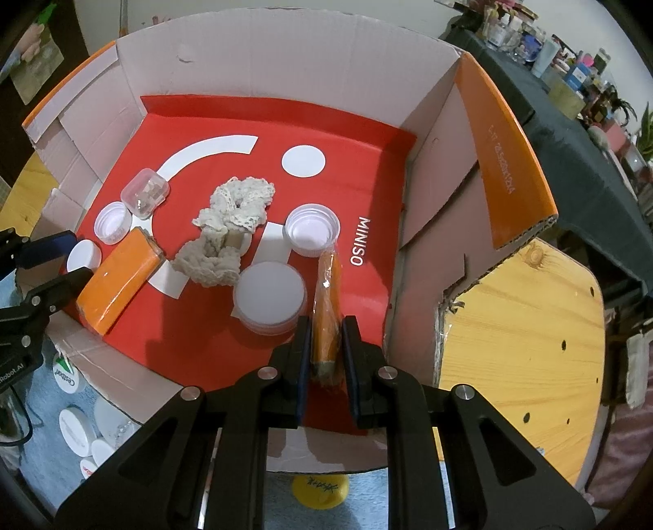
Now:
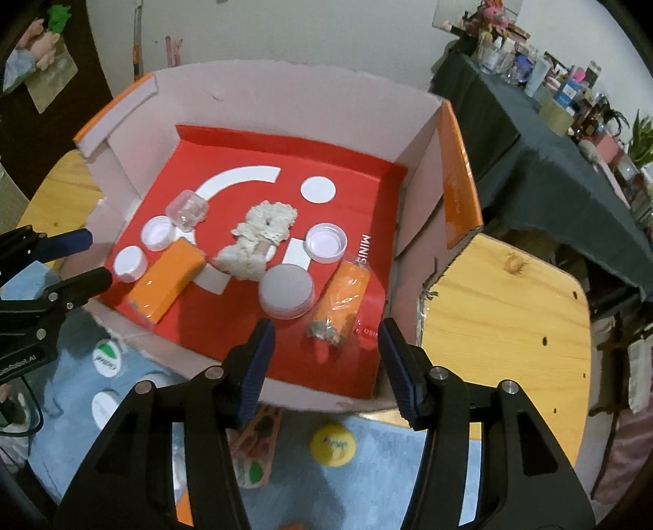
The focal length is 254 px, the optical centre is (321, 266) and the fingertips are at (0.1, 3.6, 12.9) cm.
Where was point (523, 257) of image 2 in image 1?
[543, 248]
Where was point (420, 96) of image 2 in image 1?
[434, 46]
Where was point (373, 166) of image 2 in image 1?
[373, 132]
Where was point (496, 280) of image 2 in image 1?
[513, 275]
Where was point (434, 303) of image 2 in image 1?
[455, 315]
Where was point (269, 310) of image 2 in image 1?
[248, 322]
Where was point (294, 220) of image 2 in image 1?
[271, 198]
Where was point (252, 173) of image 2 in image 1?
[224, 145]
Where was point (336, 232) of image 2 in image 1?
[325, 216]
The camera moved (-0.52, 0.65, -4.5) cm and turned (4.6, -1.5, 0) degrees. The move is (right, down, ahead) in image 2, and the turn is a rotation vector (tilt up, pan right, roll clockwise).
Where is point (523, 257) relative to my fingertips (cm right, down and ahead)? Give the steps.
In image 1: (543, 248)
Lens distortion: too large to triangulate
Estimated depth: about 21.1 cm
Right of the camera: about 21.9 cm
Down from the camera: about -1.0 cm
From the fingertips = (right, down, depth) - fingertips = (21.9, -1.0, 21.1) - (0.1, 3.6, 12.9) = (21.8, -4.6, 8.2) cm
Between the fingers? no
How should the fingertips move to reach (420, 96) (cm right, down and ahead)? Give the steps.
In image 1: (434, 46)
Lens distortion: too large to triangulate
Estimated depth: about 14.0 cm
Right of the camera: about 7.1 cm
Down from the camera: about -12.1 cm
From the fingertips = (right, down, depth) - fingertips = (7.1, -12.1, 14.0) - (0.1, 3.6, 12.9) = (7.0, -15.7, 1.1) cm
Between the fingers? no
